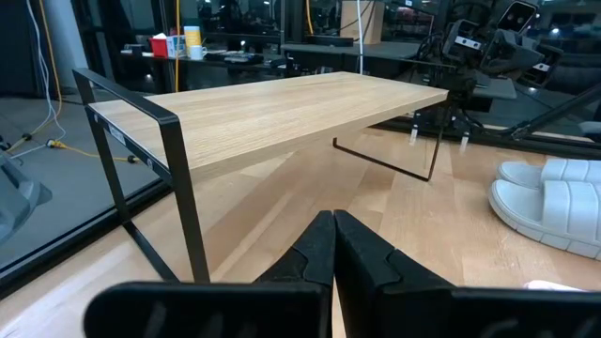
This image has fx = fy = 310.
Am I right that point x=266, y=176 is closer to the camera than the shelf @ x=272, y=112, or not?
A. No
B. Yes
A.

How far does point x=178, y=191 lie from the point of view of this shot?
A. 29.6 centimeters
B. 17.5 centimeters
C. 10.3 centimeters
B.

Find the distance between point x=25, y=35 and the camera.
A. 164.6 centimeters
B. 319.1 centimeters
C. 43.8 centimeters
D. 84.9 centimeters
B.

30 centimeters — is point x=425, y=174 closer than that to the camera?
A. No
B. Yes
A.

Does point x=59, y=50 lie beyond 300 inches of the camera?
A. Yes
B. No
B.

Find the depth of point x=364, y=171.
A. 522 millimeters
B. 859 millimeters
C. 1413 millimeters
A.

